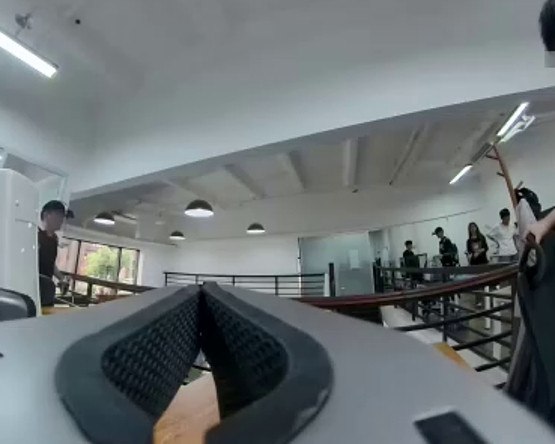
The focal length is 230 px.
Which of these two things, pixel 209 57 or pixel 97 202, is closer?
pixel 209 57

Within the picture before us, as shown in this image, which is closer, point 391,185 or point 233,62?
point 233,62

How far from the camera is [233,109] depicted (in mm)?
1841

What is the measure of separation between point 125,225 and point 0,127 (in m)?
4.288

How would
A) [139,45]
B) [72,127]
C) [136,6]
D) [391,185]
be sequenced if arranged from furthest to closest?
1. [391,185]
2. [72,127]
3. [139,45]
4. [136,6]

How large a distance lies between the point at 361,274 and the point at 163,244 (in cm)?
594.6

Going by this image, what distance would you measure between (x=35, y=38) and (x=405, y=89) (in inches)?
150.61

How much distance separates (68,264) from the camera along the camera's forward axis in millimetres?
4595

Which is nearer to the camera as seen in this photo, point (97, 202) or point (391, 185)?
point (97, 202)

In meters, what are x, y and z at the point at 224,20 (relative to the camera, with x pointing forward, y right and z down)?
(1.803, -0.421, -2.130)

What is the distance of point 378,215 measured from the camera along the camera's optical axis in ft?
20.982

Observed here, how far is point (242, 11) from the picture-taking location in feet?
5.712

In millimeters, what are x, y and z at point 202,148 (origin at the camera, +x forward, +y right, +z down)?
(1850, -643, -643)

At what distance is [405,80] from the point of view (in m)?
1.518

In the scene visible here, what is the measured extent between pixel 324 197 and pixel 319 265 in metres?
1.924

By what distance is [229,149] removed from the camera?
1.777 meters

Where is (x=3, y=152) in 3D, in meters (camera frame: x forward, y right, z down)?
(1.335, -3.149, -0.650)

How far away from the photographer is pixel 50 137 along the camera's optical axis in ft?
6.263

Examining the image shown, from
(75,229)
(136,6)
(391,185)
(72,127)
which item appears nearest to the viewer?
(136,6)

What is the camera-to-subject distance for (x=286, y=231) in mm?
6676

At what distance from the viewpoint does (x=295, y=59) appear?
1.763 metres

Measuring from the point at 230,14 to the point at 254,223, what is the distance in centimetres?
505.5

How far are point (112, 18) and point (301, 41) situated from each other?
2.065m
